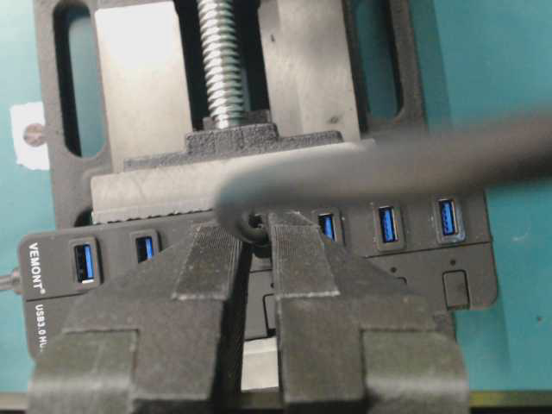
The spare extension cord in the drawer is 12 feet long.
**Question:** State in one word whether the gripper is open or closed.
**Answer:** Closed

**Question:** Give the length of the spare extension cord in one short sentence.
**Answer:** The spare extension cord is 12 feet long.

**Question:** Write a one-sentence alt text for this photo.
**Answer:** A robot gripper reaches over a black USB hub held by a metal vise on a teal surface.

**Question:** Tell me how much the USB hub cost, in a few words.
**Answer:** Can't tell from the photo.

**Question:** What depth would a depth sensor at the camera report for the fixed hub at <448, 290>? No need to be exact.
**Answer:** The depth is 19 cm.

